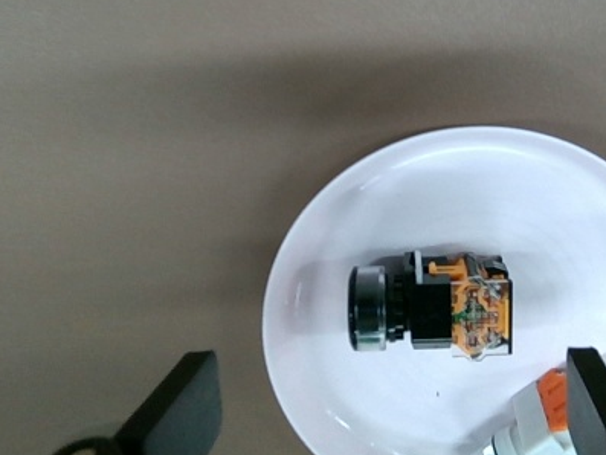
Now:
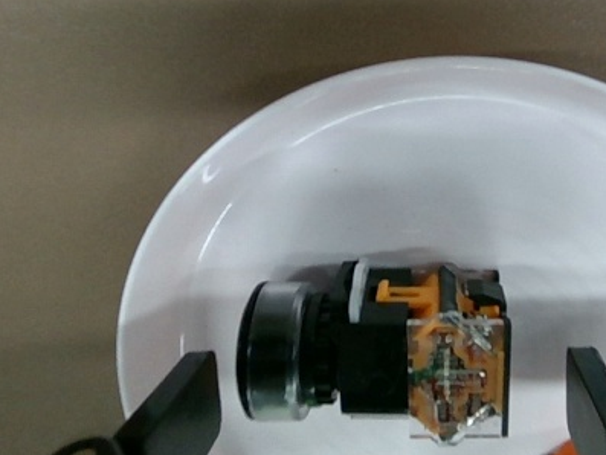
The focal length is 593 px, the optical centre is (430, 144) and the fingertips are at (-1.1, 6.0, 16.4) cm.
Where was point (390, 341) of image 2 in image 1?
[441, 294]
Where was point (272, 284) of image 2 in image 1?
[363, 267]
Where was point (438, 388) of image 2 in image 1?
[469, 324]
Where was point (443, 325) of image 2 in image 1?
[471, 284]
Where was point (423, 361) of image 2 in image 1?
[460, 307]
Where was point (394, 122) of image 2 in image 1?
[435, 165]
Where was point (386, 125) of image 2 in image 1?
[430, 167]
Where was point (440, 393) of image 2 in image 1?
[470, 327]
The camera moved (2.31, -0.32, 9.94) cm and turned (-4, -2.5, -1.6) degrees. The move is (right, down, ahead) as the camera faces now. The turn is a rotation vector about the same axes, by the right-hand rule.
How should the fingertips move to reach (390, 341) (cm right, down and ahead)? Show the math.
Same point in image 1: (441, 294)
Lens distortion: small
With the camera's turn undone = (441, 294) rotated by (4, 2.5, 1.6) degrees = (463, 251)
Parallax in y = 251 - 341 = -90 px
Pixels from centre = 251 - 144 = 107 px
Depth = (focal length × move down - pixels from centre × move ahead) / parallax = (593 × (-0.32) - 107 × 9.94) / (-90) = (-189.76 - 1063.58) / (-90) = -1253.34 / (-90) = 13.9 cm
Right of the camera = (x - centre x) × depth / focal length = (390 - 430) × 13.9 / 593 = -0.9 cm
Down from the camera = (y - centre y) × depth / focal length = (341 - 144) × 13.9 / 593 = 4.6 cm
Offset = (right, down, depth) - fingertips = (-0.9, 4.6, 13.9) - (-1.1, 6.0, 16.4) = (0.2, -1.4, -2.5) cm
Between the fingers? maybe
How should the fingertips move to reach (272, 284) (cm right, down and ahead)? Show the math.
Same point in image 1: (363, 267)
Lens distortion: small
With the camera's turn undone = (363, 267) rotated by (4, 2.5, 1.6) degrees = (387, 222)
Parallax in x = 387 - 272 = 115 px
Pixels from centre = 387 - 430 = -43 px
Depth = (focal length × move right - pixels from centre × move ahead) / parallax = (593 × 2.31 - (-43) × 9.94) / 115 = (1369.83 - (-427.42)) / 115 = 1797.25 / 115 = 15.6 cm
Right of the camera = (x - centre x) × depth / focal length = (272 - 430) × 15.6 / 593 = -4.2 cm
Down from the camera = (y - centre y) × depth / focal length = (284 - 144) × 15.6 / 593 = 3.7 cm
Offset = (right, down, depth) - fingertips = (-4.2, 3.7, 15.6) - (-1.1, 6.0, 16.4) = (-3.1, -2.3, -0.8) cm
Between the fingers? no
